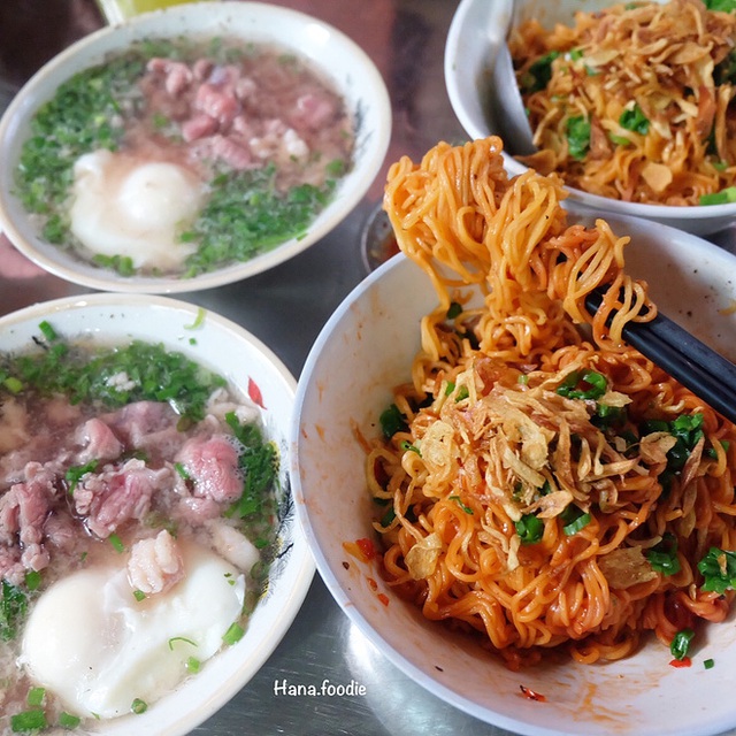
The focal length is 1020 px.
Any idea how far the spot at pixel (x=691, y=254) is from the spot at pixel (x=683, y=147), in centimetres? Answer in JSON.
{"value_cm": 8.7}
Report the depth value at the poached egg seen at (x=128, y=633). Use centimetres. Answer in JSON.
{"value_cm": 37.8}
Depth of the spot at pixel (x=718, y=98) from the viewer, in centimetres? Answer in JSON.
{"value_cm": 44.1}
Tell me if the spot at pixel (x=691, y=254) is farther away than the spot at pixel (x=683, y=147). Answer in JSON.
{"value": false}
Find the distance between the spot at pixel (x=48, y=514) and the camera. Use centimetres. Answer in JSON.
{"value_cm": 40.3}
